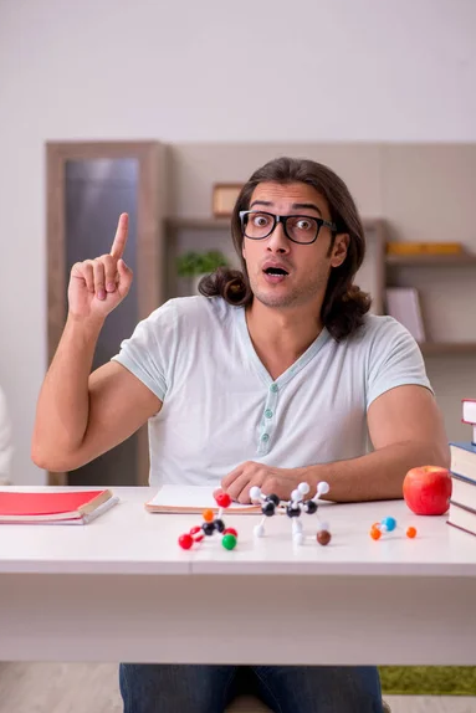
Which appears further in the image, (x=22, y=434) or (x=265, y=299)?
(x=22, y=434)

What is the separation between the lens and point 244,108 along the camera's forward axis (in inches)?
185

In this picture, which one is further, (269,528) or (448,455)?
(448,455)

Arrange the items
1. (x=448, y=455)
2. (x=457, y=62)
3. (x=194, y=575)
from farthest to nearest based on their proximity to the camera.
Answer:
(x=457, y=62)
(x=448, y=455)
(x=194, y=575)

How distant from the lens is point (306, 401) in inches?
72.3

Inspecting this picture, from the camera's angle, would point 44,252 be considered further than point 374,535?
Yes

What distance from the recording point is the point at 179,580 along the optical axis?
113 cm

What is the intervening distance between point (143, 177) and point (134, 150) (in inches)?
5.0

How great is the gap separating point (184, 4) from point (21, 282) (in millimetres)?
1615

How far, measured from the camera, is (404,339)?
191 centimetres

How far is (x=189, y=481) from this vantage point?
1.84 metres

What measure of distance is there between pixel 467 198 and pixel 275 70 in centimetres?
115

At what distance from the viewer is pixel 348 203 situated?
6.53 feet

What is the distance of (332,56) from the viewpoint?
15.3 ft

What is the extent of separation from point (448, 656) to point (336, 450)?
2.39 feet

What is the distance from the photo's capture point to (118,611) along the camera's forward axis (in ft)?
3.73

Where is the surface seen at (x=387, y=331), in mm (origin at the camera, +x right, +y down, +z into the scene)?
(306, -52, 1937)

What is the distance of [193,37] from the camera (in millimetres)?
4700

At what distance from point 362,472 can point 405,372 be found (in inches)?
13.3

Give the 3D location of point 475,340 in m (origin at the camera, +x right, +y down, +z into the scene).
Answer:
(1.18, -0.08, 4.67)

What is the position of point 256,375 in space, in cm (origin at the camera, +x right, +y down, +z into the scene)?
(4, 4, 187)

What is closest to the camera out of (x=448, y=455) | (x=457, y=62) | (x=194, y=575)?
(x=194, y=575)

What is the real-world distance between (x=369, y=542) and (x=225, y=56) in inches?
154
